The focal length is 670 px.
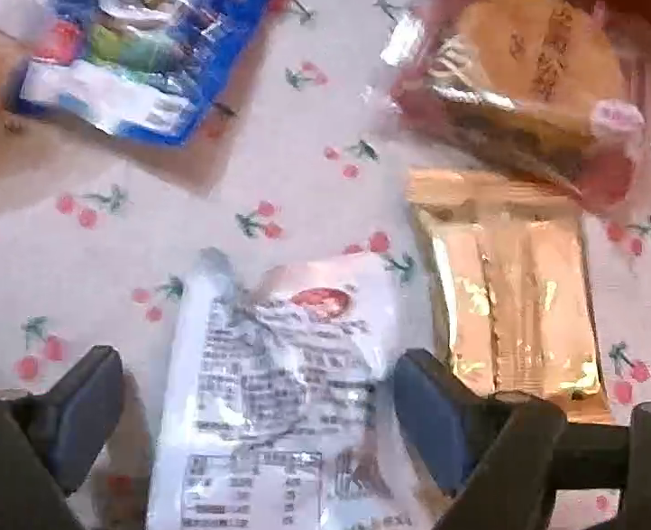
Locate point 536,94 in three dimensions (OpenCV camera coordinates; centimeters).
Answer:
(5.8, -4.5, 17.1)

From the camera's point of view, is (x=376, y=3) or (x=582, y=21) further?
(x=376, y=3)

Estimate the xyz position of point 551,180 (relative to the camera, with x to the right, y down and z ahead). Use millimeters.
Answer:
(64, -23, 180)

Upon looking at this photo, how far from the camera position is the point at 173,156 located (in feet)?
0.597

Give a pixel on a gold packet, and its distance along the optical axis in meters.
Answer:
(512, 293), 0.169 meters

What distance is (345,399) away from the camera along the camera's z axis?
0.148 m

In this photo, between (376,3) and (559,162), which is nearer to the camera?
(559,162)

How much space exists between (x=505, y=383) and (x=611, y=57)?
0.319 ft

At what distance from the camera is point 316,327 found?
0.165 meters

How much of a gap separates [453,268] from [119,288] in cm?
8.6

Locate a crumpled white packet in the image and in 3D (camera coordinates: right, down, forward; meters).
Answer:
(278,393), at (-0.010, 0.027, 0.142)

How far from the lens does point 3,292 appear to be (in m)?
0.165

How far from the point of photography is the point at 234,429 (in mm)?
135

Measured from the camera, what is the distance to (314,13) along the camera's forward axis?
202 millimetres

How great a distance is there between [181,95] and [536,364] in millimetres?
117

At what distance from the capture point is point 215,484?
13.0 centimetres

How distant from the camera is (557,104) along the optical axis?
169 millimetres

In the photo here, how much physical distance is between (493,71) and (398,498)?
4.43 inches
